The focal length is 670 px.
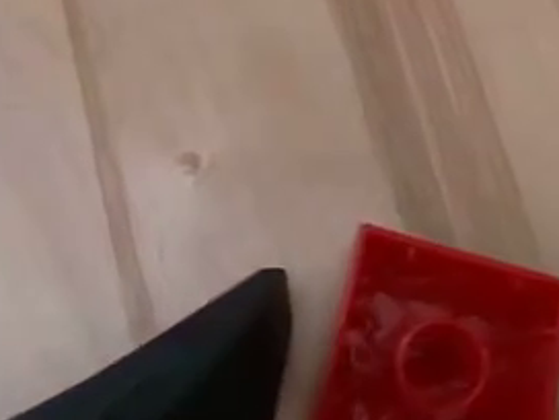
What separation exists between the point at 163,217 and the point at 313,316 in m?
0.029

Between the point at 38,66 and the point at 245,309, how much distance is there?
2.29 inches

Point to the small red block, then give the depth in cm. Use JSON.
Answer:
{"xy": [438, 369], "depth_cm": 8.7}

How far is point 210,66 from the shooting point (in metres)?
0.121

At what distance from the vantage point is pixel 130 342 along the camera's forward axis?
10.8 centimetres

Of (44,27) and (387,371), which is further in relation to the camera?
(44,27)

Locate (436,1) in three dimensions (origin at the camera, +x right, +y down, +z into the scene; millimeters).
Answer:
(31, -41, 128)

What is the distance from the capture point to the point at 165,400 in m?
0.069

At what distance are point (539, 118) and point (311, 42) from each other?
1.81 inches

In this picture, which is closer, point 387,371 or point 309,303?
point 387,371

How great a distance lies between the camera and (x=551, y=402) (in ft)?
0.283

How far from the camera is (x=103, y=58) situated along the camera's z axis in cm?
12.0

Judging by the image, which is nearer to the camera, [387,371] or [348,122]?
[387,371]

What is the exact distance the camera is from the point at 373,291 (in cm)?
9.0

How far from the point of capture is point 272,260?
0.368ft

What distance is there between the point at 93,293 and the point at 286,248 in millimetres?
31

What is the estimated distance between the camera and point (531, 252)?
0.115 meters

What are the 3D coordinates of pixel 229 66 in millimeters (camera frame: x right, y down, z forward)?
(-9, -26, 121)
